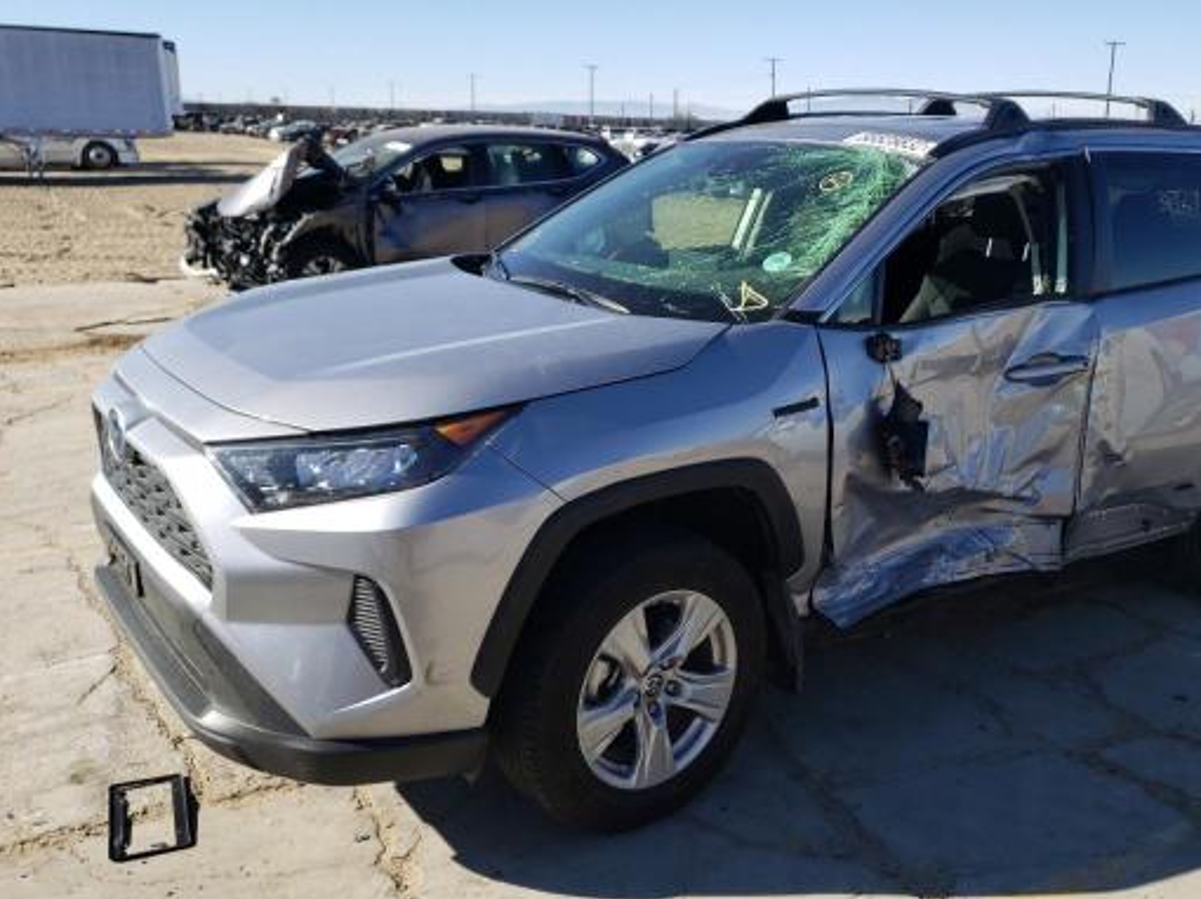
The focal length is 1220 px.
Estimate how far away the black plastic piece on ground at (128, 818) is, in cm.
317.3
